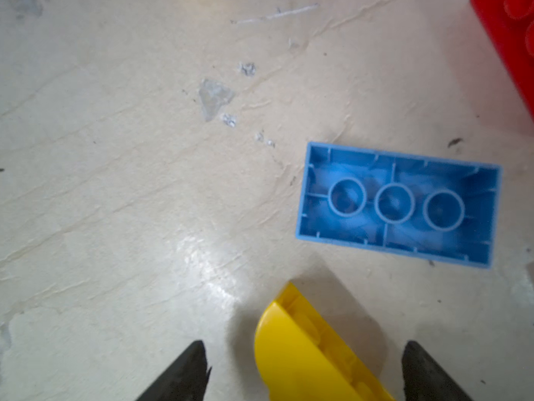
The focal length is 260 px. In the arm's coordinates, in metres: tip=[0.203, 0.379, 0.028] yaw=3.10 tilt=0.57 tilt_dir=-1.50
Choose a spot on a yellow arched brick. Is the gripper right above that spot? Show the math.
Yellow arched brick: at (319, 379)
Spot straight below the gripper: (306, 364)
Gap right in the picture ≈ 0.005 m
Gap up in the picture ≈ 0.001 m
Picture right, in the arm's axes = (cos(yaw), sin(yaw)) = (cos(3.10), sin(3.10)) = (-0.999, 0.042)
Picture up, in the arm's axes = (-sin(yaw), cos(yaw)) = (-0.042, -0.999)
Move = gap right * picture right + gap up * picture up = 0.005 * (-0.999, 0.042) + 0.001 * (-0.042, -0.999) = (-0.005, -0.001) m
Target = tip + move = (0.203, 0.379) + (-0.005, -0.001) = (0.198, 0.378) m
Length of the move = sqrt((-0.005)^2 + (-0.001)^2) = 0.005 m
Lined up (within 0.02 m)? 0.005 < 0.02, so yes
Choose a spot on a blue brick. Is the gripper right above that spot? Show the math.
Blue brick: at (399, 204)
Spot straight below the gripper: (306, 364)
Gap right in the picture ≈ 0.034 m
Gap up in the picture ≈ 0.054 m
Picture right, in the arm's axes = (cos(yaw), sin(yaw)) = (cos(3.10), sin(3.10)) = (-0.999, 0.042)
Picture up, in the arm's axes = (-sin(yaw), cos(yaw)) = (-0.042, -0.999)
Move = gap right * picture right + gap up * picture up = 0.034 * (-0.999, 0.042) + 0.054 * (-0.042, -0.999) = (-0.036, -0.053) m
Target = tip + move = (0.203, 0.379) + (-0.036, -0.053) = (0.167, 0.326) m
Length of the move = sqrt((-0.036)^2 + (-0.053)^2) = 0.064 m
Lined up (within 0.02 m)? 0.064 >= 0.02, so no
